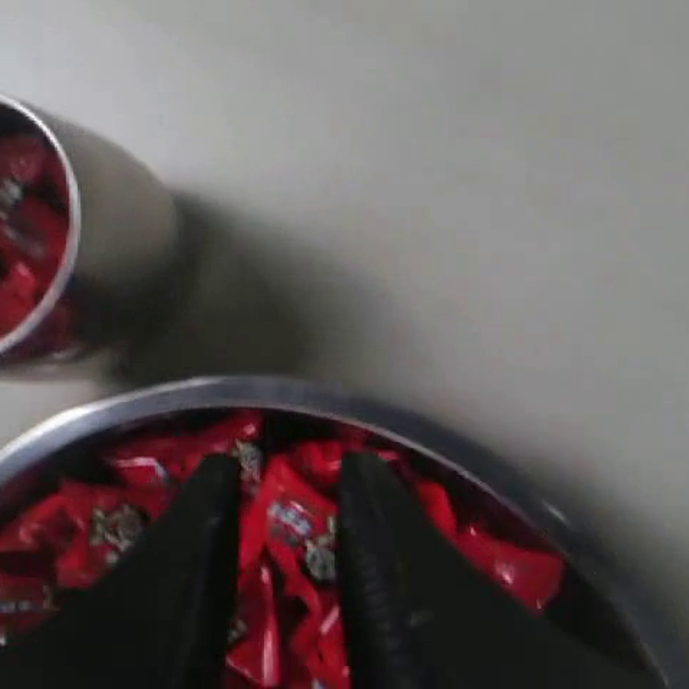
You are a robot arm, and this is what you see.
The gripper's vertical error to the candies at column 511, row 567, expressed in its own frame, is 4 cm down.
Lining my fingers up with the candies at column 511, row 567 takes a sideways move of 5 cm to the right.
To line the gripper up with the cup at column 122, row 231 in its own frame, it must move 3 cm up.
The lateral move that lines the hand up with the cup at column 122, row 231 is 4 cm to the left.
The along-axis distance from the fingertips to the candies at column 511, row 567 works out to 4 cm.
